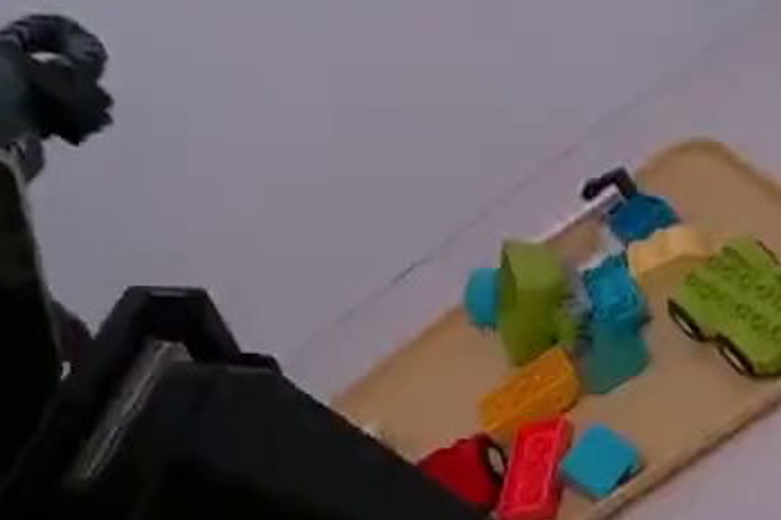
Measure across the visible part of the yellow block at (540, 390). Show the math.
True size ≈ 6.3 cm
Endpoints: (485, 427), (573, 369)
Size in the image = sqrt((573 - 485)^2 + (427 - 369)^2) = 105 px
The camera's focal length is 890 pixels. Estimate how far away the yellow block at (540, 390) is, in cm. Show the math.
Depth = focal length * true size / size in the image = 890 * 6.3 / 105 = 53.4 cm
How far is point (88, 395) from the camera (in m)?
0.131
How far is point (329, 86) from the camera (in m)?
0.711
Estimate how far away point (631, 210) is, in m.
0.586
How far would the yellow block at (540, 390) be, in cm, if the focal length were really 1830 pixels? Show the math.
Depth = focal length * true size / size in the image = 1830 * 6.3 / 105 = 109.8 cm
